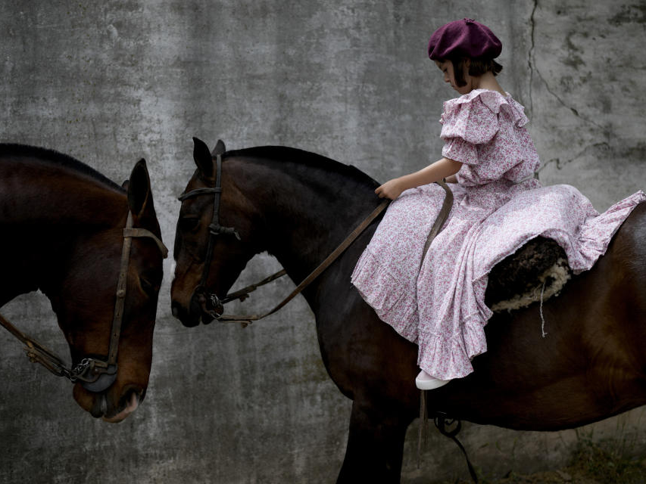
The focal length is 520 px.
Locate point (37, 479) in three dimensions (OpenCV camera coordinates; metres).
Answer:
(-1.76, 1.47, 3.17)

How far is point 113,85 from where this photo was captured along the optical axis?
3.31 meters

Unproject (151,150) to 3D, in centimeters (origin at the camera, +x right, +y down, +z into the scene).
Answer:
(-111, -60, 334)

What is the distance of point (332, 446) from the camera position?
355 centimetres

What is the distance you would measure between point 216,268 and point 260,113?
1.45 m

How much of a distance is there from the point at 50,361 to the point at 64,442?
1.52 metres

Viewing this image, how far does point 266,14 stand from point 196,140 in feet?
5.36

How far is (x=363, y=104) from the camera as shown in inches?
142

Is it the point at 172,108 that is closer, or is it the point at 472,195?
the point at 472,195

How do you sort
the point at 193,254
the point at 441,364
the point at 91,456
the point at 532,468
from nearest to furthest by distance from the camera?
the point at 441,364 → the point at 193,254 → the point at 91,456 → the point at 532,468

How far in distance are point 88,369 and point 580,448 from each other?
140 inches

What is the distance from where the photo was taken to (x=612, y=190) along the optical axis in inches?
157

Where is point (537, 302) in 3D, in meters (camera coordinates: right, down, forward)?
(0.79, 0.22, 1.93)

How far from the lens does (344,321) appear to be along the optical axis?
2227mm

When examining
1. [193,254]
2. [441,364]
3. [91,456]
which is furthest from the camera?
[91,456]

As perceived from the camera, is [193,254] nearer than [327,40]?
Yes

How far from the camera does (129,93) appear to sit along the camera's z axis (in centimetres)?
333

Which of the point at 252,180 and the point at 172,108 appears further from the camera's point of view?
the point at 172,108

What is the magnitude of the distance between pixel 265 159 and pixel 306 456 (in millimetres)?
2125

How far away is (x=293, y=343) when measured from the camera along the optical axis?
352 cm

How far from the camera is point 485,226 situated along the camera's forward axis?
6.71ft

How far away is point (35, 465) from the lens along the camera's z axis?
3.17 m

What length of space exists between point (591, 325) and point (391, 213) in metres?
0.85
